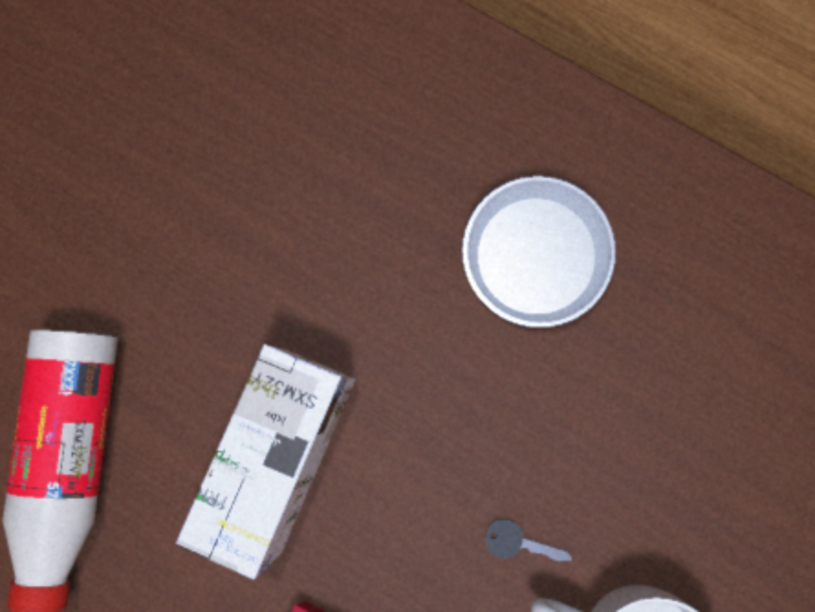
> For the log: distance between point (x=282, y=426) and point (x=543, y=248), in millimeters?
approximately 184 mm
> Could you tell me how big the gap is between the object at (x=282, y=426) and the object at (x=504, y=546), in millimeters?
approximately 103 mm
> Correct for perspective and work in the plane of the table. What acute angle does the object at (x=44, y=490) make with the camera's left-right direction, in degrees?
approximately 86°
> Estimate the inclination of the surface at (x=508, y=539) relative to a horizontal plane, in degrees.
approximately 0°
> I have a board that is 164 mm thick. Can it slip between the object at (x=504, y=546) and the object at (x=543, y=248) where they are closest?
no
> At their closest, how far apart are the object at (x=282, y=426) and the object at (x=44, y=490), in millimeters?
approximately 60 mm
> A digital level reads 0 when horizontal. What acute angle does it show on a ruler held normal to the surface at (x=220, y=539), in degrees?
approximately 90°
